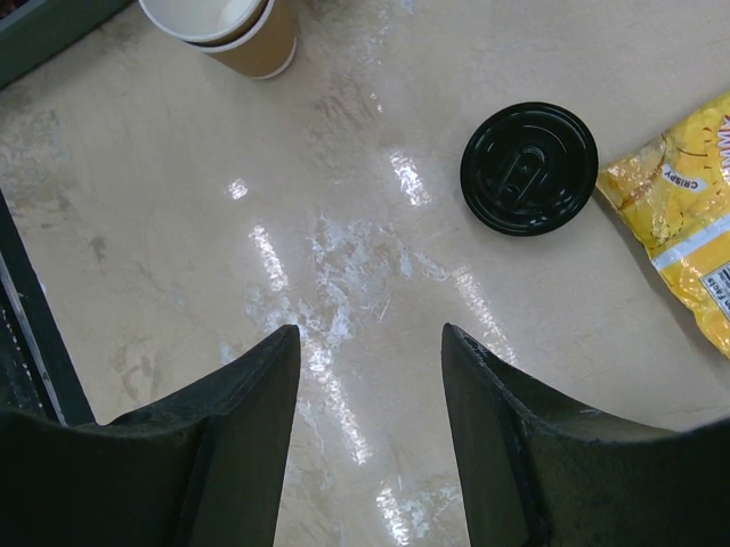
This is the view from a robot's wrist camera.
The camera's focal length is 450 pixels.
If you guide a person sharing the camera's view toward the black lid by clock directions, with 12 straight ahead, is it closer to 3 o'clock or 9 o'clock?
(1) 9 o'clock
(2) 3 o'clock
2

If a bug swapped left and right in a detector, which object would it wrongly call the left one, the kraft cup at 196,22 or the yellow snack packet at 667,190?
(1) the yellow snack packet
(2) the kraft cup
1

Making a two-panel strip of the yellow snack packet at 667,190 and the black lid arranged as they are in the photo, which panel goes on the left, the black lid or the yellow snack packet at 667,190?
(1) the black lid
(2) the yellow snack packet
1

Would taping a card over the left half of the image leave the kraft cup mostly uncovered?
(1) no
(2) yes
1

